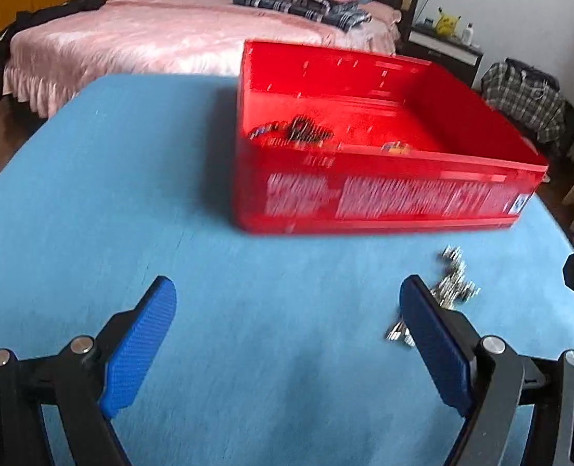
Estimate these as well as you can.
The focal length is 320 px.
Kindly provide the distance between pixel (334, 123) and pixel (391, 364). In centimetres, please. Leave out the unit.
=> 24.9
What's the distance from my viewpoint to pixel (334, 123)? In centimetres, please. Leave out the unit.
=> 31.8
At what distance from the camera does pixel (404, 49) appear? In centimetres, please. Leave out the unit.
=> 162.6
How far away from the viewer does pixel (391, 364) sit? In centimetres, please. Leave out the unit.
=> 15.0
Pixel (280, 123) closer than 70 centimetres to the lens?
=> yes
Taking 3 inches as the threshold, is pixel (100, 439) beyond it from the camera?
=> no
